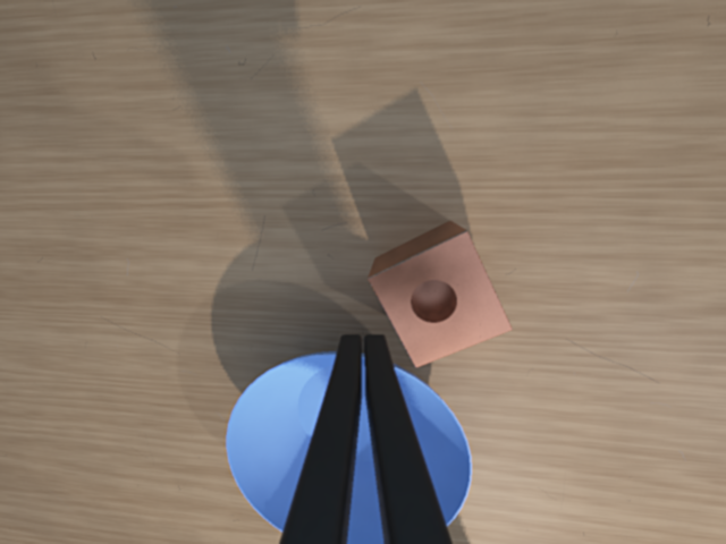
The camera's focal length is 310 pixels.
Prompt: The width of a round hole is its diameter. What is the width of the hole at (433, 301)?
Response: Approx. 1.0 inches.

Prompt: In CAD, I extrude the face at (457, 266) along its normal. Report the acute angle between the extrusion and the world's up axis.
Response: Approx. 0 degrees.

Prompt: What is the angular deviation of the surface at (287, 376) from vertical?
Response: Approx. 39 degrees.

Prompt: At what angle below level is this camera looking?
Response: Approx. 74 degrees.

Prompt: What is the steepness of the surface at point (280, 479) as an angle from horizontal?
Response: Approx. 55 degrees.

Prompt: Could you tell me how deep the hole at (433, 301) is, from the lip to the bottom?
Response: Approx. 0.6 inches.

